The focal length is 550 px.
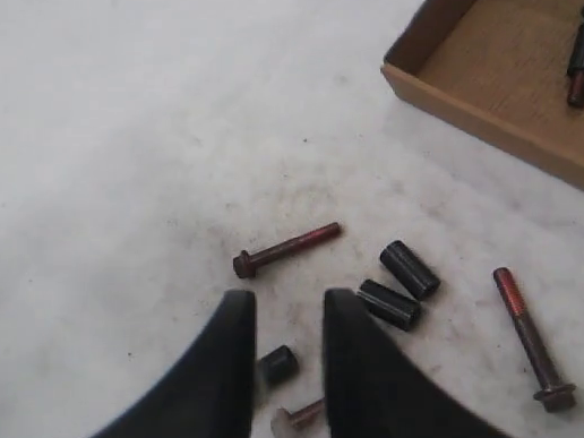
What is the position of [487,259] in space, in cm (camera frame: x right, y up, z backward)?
(11.4, -2.4, -32.9)

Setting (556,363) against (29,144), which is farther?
(29,144)

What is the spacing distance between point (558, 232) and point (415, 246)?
0.080 metres

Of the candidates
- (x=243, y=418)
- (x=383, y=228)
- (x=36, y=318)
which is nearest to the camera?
(x=243, y=418)

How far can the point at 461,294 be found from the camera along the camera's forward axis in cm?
32.8

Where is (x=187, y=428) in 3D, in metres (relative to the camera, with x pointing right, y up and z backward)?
(-0.013, -0.025, -0.070)

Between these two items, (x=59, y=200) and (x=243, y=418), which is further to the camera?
(x=59, y=200)

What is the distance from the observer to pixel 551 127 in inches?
13.17

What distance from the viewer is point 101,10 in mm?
544

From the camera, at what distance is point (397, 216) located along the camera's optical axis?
0.357 m

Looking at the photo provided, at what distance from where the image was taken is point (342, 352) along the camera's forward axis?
0.094m

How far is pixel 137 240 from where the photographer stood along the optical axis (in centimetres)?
42.8

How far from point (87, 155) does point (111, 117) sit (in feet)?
0.130

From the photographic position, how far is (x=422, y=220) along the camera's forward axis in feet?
1.150

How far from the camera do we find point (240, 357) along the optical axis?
9.1 cm

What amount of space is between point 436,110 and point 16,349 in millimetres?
359

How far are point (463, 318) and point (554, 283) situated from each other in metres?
0.052

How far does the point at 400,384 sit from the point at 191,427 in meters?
0.030

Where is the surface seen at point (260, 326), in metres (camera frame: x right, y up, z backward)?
(-0.020, -0.069, -0.365)

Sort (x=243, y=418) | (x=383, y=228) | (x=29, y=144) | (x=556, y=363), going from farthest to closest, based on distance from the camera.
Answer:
(x=29, y=144)
(x=383, y=228)
(x=556, y=363)
(x=243, y=418)

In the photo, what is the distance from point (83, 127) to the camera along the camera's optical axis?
19.47 inches

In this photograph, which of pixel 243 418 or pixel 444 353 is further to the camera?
pixel 444 353

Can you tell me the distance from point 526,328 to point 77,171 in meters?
0.370
